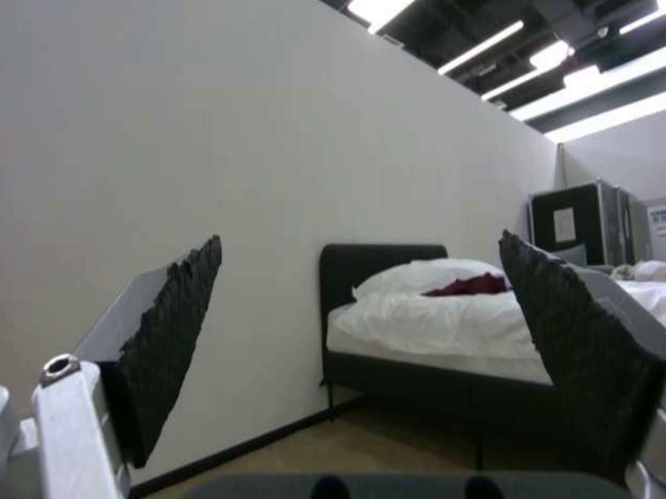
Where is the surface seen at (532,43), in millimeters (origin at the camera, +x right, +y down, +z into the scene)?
(3557, -2773, 6007)

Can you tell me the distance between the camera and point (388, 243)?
2556 millimetres

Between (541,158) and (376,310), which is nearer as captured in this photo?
(376,310)

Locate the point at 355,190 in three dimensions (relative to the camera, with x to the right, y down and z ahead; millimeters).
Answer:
(156, -310, 2369)

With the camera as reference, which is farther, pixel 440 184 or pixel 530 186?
pixel 530 186

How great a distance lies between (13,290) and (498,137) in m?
4.238

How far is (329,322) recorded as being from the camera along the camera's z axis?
81.62 inches

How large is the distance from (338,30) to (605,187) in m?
3.485

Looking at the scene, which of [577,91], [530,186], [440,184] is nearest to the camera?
[440,184]

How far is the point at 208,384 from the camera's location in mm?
1648

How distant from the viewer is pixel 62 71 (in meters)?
1.362

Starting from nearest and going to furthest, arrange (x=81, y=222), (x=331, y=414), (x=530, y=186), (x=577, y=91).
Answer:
(x=81, y=222) < (x=331, y=414) < (x=530, y=186) < (x=577, y=91)

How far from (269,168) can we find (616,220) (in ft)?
14.185

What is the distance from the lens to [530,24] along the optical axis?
557.8cm

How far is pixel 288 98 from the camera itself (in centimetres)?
205.4

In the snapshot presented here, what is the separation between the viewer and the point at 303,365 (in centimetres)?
201.3

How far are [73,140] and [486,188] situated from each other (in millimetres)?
3535

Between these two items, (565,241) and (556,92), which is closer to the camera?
(565,241)

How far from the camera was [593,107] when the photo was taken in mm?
6328

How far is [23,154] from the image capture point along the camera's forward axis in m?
1.269

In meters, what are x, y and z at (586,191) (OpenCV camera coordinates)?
(2.916, -0.499, 3.868)

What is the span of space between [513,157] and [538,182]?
81.9cm

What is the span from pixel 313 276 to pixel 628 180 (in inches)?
194.08
